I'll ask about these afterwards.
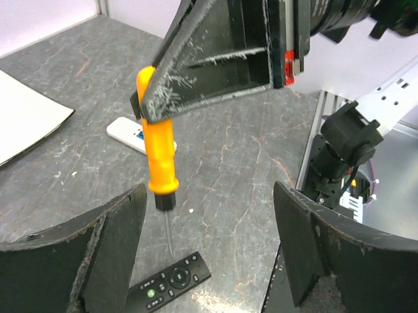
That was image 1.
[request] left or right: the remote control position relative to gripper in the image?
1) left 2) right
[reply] 1) left
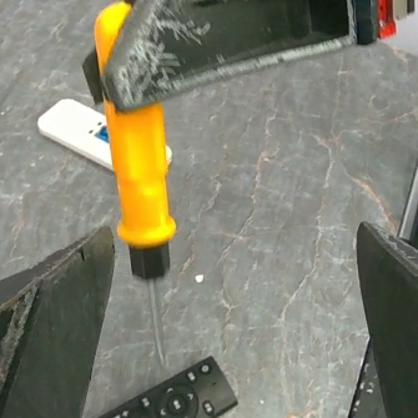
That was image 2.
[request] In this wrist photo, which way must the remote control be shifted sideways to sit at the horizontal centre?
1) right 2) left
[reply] 1) right
